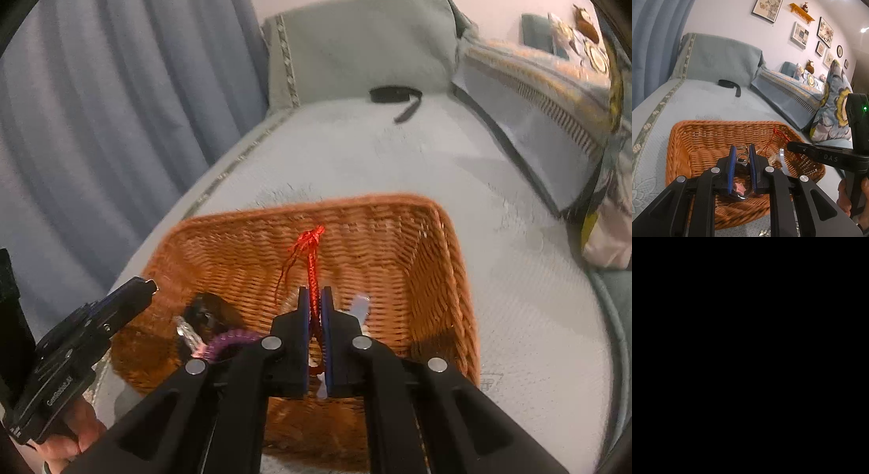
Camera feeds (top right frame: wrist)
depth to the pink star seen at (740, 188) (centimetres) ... 14.2
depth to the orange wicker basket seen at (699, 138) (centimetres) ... 21.3
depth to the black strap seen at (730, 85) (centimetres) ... 88.2
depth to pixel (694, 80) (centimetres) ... 81.2
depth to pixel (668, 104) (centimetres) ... 34.8
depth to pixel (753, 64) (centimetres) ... 100.7
